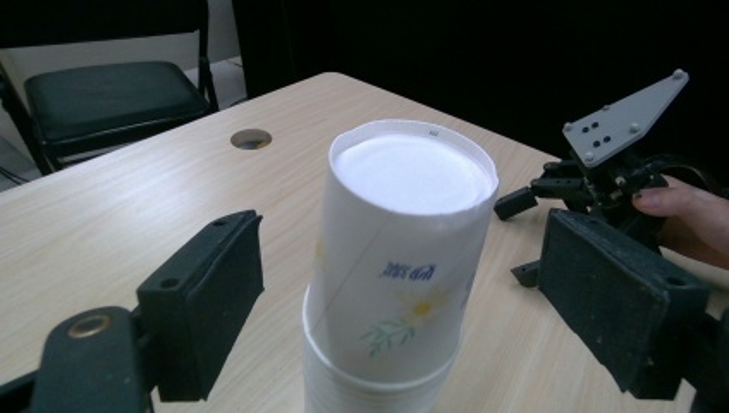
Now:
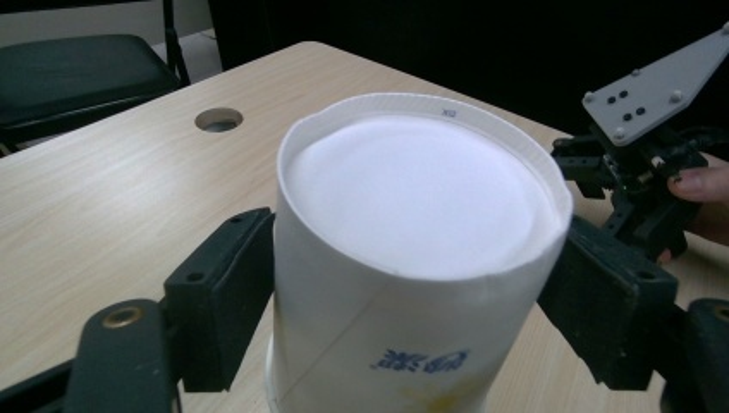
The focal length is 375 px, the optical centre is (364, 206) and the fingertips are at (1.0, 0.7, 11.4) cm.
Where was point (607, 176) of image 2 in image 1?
[587, 194]
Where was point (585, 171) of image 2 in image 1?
[570, 190]
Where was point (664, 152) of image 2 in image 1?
[627, 173]
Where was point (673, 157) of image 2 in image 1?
[632, 177]
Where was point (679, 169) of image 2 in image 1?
[642, 188]
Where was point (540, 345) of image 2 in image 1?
[525, 337]
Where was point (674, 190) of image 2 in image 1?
[636, 205]
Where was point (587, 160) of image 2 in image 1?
[571, 181]
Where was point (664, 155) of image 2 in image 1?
[626, 175]
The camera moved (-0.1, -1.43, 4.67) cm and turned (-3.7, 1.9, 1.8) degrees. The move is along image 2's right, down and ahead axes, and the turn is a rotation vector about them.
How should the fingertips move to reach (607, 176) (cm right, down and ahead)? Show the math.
In image 1: (587, 194)
Lens distortion: small
Without the rotation = (587, 194) rotated by (3.7, -1.9, -1.8) degrees = (571, 163)
Disparity in x = 571 − 607 = -36 px
Pixels from centre = 571 − 364 = 207 px
Depth = (focal length × move right − pixels from centre × move ahead) / disparity = (375 × (-0.1) − 207 × 4.67) / (-36) = (-37.5 − 966.69) / (-36) = -1004.19 / (-36) = 27.9 cm
Right of the camera ≈ 18.3 cm
Down from the camera ≈ -2.3 cm
Offset = (right, down, depth) − fingertips = (18.3, -2.3, 27.9) − (1.0, 0.7, 11.4) = (17.3, -3.0, 16.5) cm
Would the fingertips close on that exact spot? no
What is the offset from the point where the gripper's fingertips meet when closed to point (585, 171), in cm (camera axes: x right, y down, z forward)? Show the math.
In image 1: (570, 190)
Lens distortion: small
Without the rotation = (570, 190) rotated by (3.7, -1.9, -1.8) degrees = (554, 160)
Disparity in x = 554 − 585 = -31 px
Pixels from centre = 554 − 364 = 190 px
Depth = (focal length × move right − pixels from centre × move ahead) / disparity = (375 × (-0.1) − 190 × 4.67) / (-31) = (-37.5 − 887.3) / (-31) = -924.8 / (-31) = 29.8 cm
Right of the camera ≈ 17.7 cm
Down from the camera ≈ -2.9 cm
Offset = (right, down, depth) − fingertips = (17.7, -2.9, 29.8) − (1.0, 0.7, 11.4) = (16.7, -3.6, 18.4) cm
Would the fingertips close on that exact spot? no
